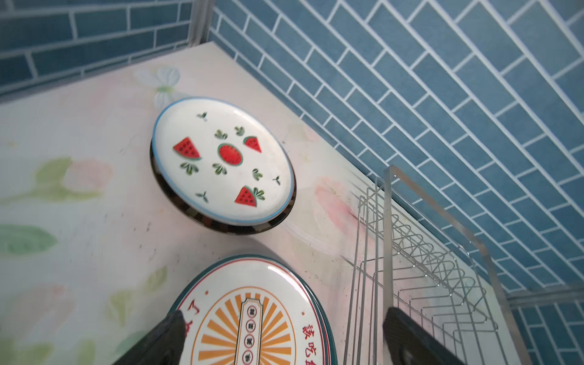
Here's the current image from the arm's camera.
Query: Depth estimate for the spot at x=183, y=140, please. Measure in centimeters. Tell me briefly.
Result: Relative to the camera, the spot at x=183, y=140 sits at a depth of 27.7cm.
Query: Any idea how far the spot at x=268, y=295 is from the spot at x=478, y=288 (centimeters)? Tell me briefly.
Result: Taking depth into account, the spot at x=268, y=295 and the spot at x=478, y=288 are 70.4cm apart.
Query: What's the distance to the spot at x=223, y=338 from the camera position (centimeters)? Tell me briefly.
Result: Looking through the camera, the spot at x=223, y=338 is about 21.6cm away.
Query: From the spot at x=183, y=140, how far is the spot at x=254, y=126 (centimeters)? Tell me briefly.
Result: The spot at x=183, y=140 and the spot at x=254, y=126 are 13.0cm apart.
